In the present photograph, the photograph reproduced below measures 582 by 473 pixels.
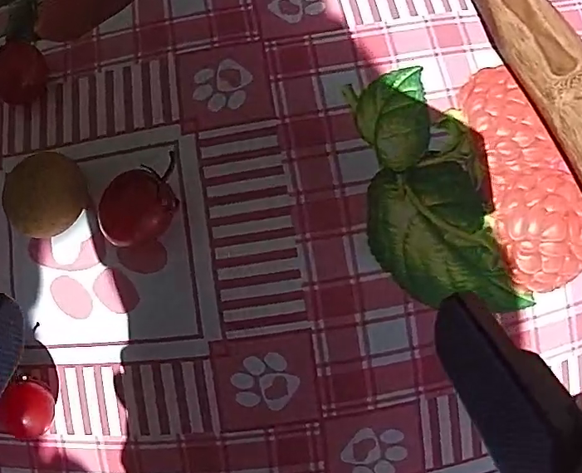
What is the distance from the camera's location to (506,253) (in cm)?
14.8

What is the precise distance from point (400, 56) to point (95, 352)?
0.14m

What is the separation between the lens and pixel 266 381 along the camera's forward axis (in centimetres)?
14.7

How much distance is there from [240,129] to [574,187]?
0.368 feet

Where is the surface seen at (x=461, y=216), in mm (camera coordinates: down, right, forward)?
(-5, 52, 150)

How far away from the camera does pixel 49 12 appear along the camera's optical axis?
6.44 inches

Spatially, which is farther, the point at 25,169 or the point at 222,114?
the point at 222,114

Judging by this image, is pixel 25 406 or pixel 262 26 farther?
pixel 262 26

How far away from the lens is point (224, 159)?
154 mm

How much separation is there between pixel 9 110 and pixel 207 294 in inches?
3.85

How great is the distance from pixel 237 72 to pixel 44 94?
70 millimetres

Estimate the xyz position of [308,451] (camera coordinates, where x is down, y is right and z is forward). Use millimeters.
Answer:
(65, 7, 144)

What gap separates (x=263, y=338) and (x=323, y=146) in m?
0.06

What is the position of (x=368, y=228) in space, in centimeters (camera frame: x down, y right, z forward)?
(-0.2, 2.3, 15.0)

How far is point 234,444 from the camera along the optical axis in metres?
0.14

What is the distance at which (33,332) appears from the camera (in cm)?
15.0

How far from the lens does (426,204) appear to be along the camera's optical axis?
0.494ft

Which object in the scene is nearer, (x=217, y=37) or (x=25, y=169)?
(x=25, y=169)

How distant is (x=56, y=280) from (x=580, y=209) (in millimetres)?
172

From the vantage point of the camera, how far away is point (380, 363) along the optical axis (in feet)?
0.48

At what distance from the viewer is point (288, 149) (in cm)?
15.4
